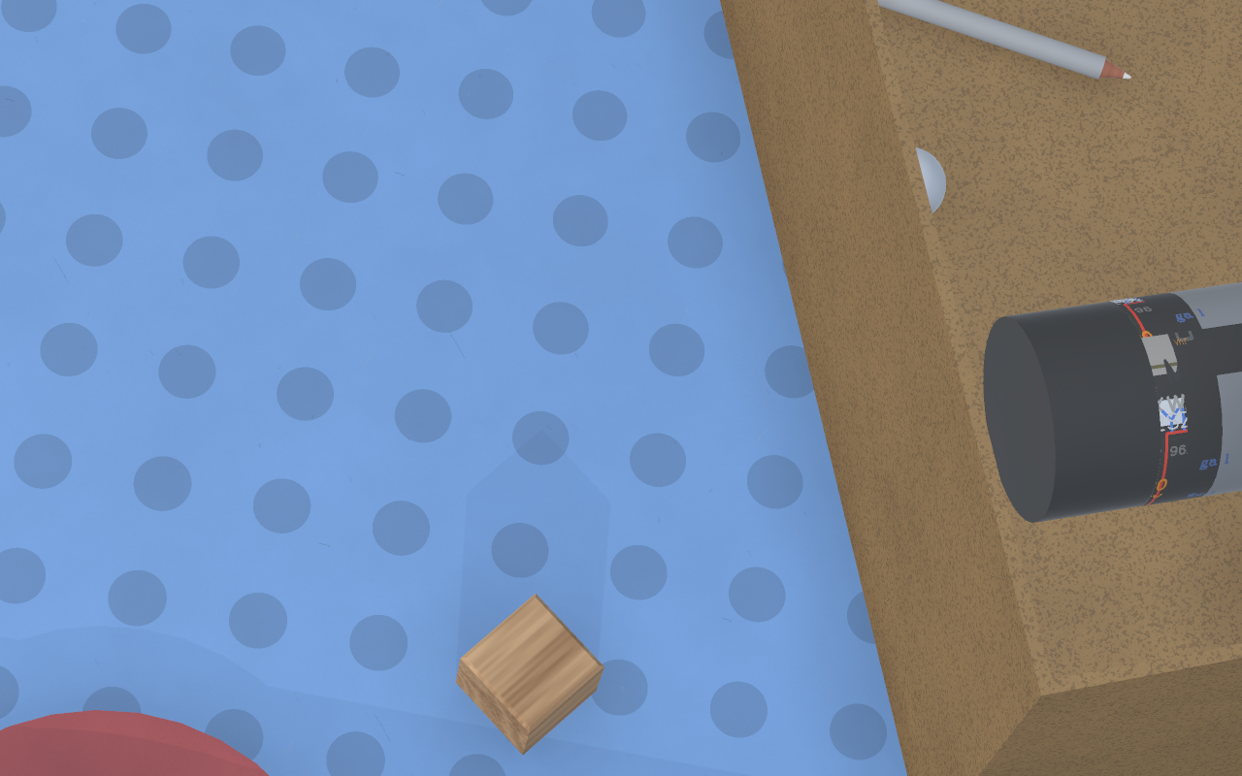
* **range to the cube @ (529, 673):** 1.3 meters
